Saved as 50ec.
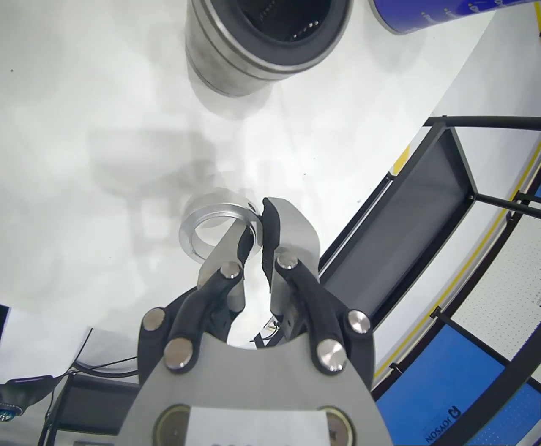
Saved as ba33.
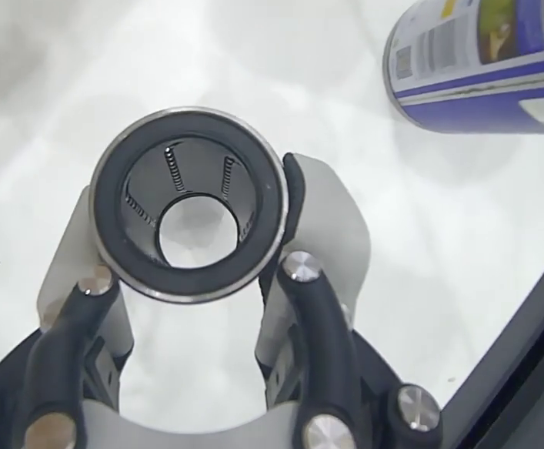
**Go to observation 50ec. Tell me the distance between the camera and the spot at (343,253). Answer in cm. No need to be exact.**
52 centimeters

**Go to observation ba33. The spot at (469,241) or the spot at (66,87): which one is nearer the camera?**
the spot at (66,87)

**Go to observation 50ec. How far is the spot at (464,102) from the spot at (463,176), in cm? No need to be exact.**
84 centimeters

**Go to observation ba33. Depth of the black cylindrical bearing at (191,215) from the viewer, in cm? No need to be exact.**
17 centimeters

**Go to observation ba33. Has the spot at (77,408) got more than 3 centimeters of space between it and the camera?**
yes

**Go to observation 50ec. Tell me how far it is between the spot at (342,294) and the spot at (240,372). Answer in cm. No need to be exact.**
59 centimeters

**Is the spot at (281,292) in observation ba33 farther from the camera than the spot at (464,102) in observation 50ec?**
no

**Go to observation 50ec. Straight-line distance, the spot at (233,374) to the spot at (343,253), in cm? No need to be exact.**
52 centimeters

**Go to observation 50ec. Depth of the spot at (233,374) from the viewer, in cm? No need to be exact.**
6 centimeters

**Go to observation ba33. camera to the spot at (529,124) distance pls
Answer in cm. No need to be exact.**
12 centimeters

